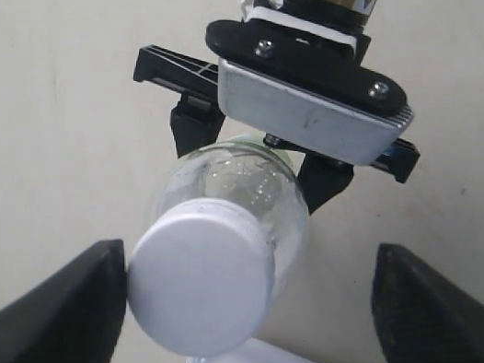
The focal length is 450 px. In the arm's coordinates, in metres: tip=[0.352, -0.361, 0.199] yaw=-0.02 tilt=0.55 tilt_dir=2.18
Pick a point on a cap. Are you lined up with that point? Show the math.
Cap: pixel (201, 276)
Spot straight below the gripper: (255, 275)
Error right in the picture ≈ -0.013 m
Error up in the picture ≈ 0.001 m
Picture right, in the arm's axes = (cos(yaw), sin(yaw)) = (cos(-0.02), sin(-0.02)) = (1.000, -0.020)
Picture up, in the arm's axes = (-sin(yaw), cos(yaw)) = (0.020, 1.000)
Move = error right * picture right + error up * picture up = -0.013 * (1.000, -0.020) + 0.001 * (0.020, 1.000) = (-0.013, 0.001) m
Goal = tip + move = (0.352, -0.361) + (-0.013, 0.001) = (0.339, -0.360) m
Distance to move = sqrt((-0.013)^2 + 0.001^2) = 0.013 m
Lined up (within 0.02 m)? 0.013 < 0.02, so yes
